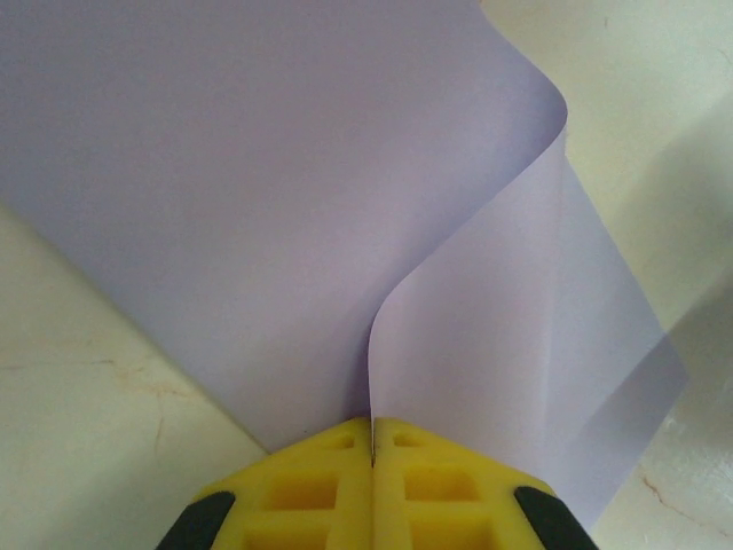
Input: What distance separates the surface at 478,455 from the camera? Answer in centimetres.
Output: 7
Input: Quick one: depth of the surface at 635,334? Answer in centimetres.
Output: 13
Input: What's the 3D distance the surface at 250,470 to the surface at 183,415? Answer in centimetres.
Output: 2
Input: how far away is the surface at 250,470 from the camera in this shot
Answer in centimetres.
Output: 7
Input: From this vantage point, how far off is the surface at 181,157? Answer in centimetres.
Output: 8
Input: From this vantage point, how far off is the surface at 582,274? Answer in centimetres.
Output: 12
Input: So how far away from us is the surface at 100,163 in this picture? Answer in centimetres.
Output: 7
